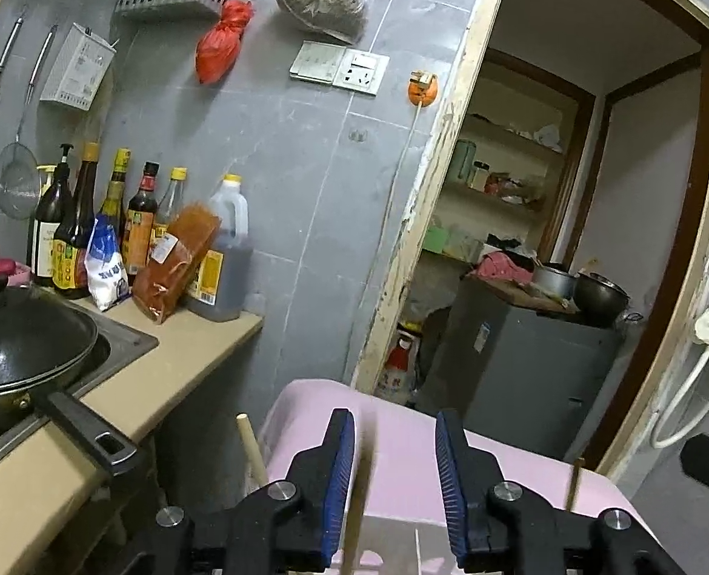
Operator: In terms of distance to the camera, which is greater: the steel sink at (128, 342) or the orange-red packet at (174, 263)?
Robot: The orange-red packet
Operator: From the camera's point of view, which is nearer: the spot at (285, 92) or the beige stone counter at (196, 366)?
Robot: The beige stone counter at (196, 366)
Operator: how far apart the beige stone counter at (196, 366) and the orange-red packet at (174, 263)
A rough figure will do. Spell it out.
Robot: Twenty centimetres
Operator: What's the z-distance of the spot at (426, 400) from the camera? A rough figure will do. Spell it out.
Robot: One hundred fifty-five centimetres
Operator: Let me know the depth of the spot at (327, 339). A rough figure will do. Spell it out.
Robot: Seventy-two centimetres
